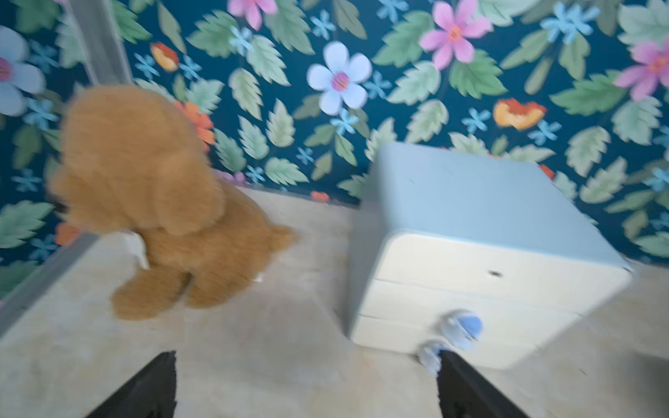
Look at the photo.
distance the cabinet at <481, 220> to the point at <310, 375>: 20 cm
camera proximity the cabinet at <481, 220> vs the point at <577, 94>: the cabinet at <481, 220>
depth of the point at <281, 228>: 34 cm
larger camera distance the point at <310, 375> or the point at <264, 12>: the point at <264, 12>
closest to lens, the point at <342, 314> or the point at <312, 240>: the point at <342, 314>
